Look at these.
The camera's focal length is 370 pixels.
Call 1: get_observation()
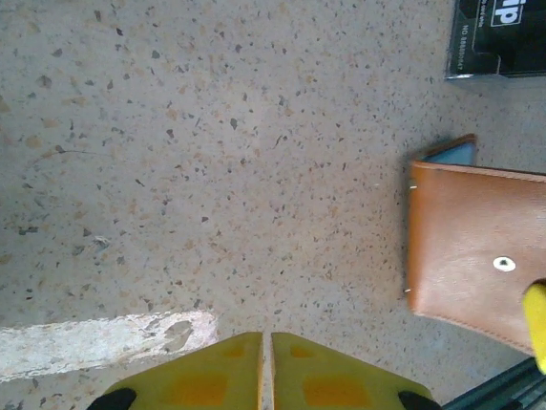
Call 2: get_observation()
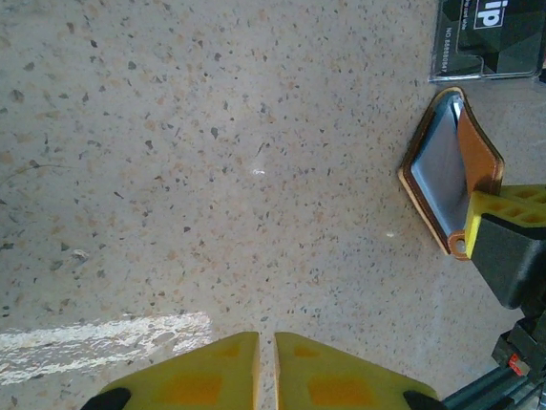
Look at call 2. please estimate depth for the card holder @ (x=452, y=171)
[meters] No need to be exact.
0.26 m
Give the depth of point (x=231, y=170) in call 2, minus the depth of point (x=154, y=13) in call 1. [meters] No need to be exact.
0.03 m
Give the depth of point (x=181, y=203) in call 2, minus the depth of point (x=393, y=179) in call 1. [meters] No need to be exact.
-0.09 m
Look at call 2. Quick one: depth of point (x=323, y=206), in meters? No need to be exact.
0.20 m
